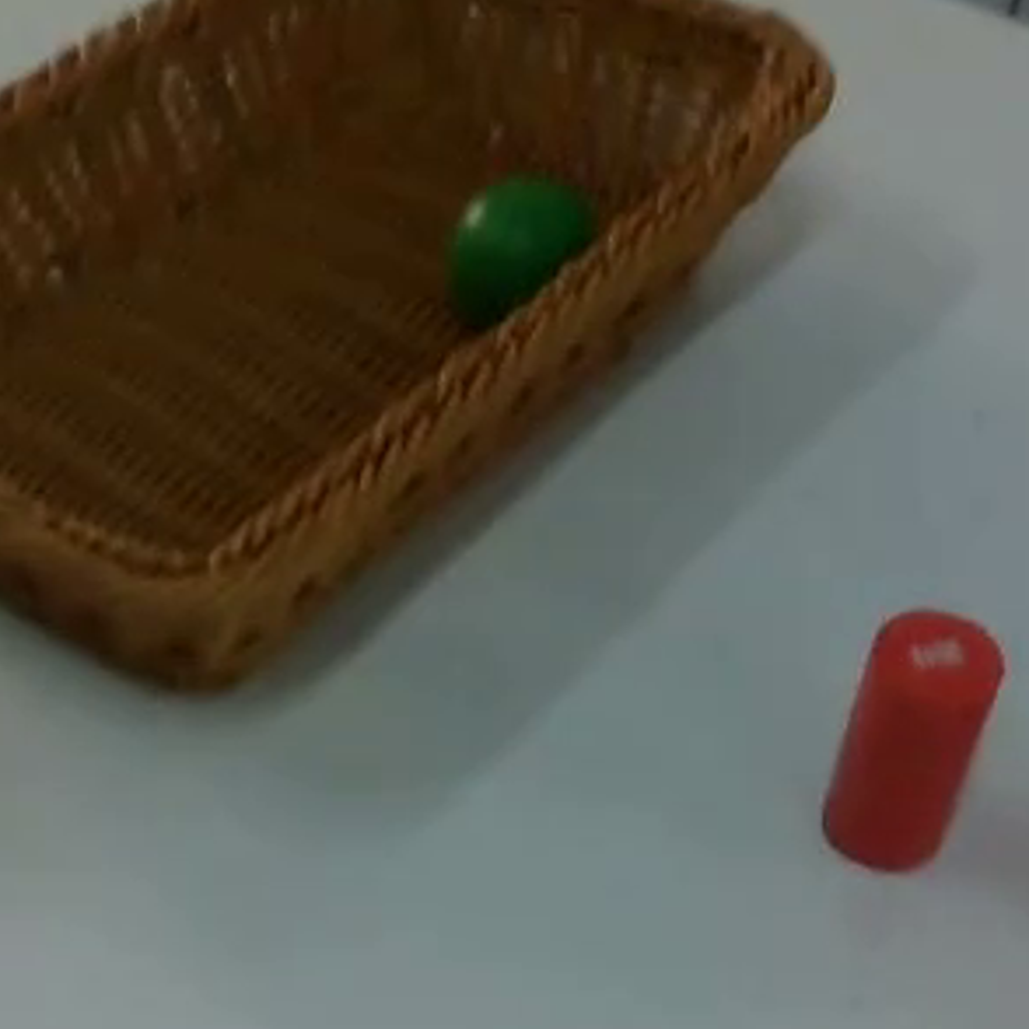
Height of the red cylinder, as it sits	6.2 cm
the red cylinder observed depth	46.7 cm
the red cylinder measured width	2.8 cm
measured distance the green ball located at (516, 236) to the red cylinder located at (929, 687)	19.7 cm
